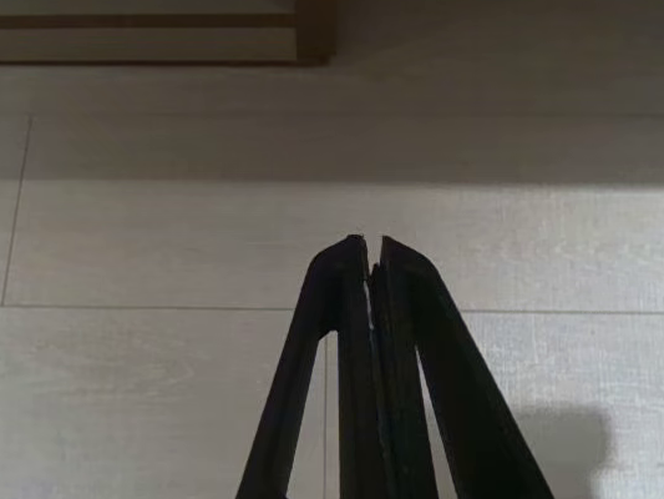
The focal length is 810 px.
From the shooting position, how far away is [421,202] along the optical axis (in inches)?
29.42

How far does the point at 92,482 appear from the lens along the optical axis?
645mm

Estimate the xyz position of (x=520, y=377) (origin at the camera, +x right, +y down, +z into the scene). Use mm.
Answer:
(158, 108, 684)

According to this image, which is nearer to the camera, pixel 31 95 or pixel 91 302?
pixel 91 302

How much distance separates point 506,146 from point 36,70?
1.515 ft

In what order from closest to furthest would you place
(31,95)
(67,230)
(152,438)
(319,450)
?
(319,450)
(152,438)
(67,230)
(31,95)

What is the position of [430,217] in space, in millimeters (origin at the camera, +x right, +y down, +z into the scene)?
(89, -29, 742)

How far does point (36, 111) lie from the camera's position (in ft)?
2.557

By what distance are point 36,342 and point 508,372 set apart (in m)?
0.407

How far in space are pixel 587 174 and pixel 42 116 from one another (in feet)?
1.696

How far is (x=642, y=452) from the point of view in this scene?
2.170 ft

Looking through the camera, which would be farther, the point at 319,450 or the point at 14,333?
the point at 14,333

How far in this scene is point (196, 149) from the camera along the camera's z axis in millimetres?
767

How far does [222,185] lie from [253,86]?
0.358 ft

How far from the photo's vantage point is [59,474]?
2.123ft

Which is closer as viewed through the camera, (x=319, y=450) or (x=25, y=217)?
(x=319, y=450)

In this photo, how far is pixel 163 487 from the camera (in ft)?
2.115

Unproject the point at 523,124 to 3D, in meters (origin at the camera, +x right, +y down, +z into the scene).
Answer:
(0.180, -0.118, 0.779)

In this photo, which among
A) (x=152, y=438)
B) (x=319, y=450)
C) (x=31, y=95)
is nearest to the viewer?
(x=319, y=450)

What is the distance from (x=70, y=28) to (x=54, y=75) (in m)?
0.069

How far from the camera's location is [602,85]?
2.609 feet

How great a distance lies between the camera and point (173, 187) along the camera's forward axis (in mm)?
750

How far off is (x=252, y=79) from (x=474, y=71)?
215mm
